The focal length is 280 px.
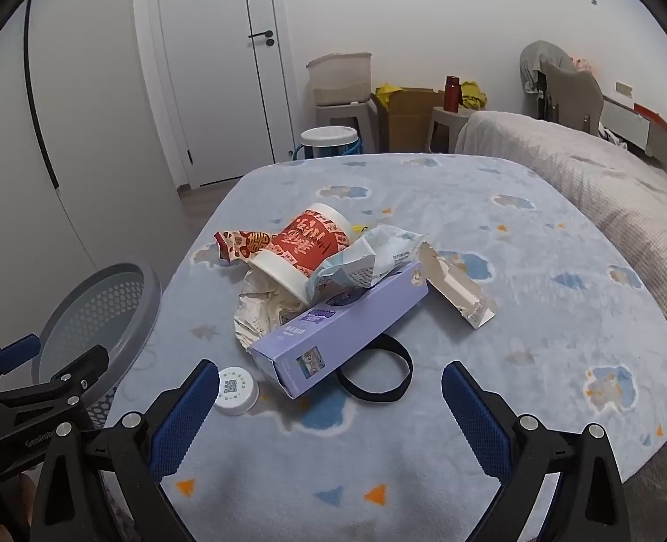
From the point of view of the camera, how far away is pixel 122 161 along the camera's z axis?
63.0 centimetres

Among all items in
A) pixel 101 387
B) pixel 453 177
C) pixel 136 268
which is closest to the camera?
pixel 101 387

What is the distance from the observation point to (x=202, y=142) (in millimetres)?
1702

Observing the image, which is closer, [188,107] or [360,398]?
[360,398]

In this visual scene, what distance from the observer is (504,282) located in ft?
0.86

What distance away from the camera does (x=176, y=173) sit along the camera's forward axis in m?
1.76

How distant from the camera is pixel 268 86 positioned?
147.9 centimetres

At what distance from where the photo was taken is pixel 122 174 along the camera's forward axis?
25.07 inches

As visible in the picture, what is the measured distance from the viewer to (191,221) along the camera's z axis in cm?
148.3

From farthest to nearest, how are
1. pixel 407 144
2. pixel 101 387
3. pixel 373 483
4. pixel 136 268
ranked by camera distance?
pixel 407 144, pixel 136 268, pixel 101 387, pixel 373 483

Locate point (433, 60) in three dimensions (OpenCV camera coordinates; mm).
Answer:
(645, -1365, 1330)

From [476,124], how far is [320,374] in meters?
1.03

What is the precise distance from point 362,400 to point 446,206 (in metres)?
0.32

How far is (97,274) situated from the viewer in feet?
1.12

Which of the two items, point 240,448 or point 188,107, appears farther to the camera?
point 188,107

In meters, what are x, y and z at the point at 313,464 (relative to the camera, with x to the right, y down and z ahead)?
(-0.013, 0.129, 0.153)

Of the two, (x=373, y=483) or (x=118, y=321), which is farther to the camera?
(x=118, y=321)

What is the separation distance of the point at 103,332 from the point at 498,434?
55.9 centimetres

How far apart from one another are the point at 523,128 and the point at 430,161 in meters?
0.44

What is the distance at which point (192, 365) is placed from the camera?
8.69 inches

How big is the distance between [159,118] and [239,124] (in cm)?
60.0

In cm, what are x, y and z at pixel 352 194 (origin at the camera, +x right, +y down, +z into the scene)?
(3.2, -12.7, 44.9)

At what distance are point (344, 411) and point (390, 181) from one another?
1.344ft
